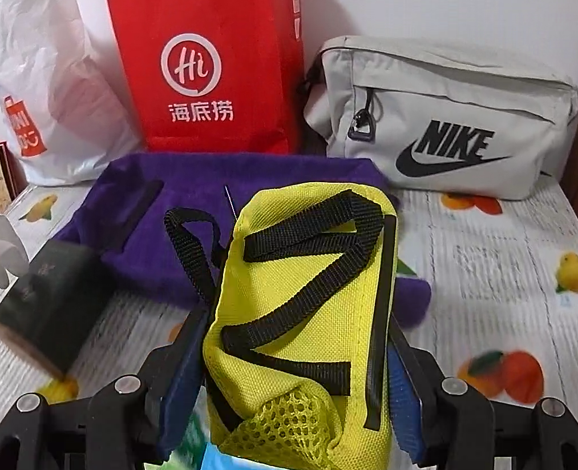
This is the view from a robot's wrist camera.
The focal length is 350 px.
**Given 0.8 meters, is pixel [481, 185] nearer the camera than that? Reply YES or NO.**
YES

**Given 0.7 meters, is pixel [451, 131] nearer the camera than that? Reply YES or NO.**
YES

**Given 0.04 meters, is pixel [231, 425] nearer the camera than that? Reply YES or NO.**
NO

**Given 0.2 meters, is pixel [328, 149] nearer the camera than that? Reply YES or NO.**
NO

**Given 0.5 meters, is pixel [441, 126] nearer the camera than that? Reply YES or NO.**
YES

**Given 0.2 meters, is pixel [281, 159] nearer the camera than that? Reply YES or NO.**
NO

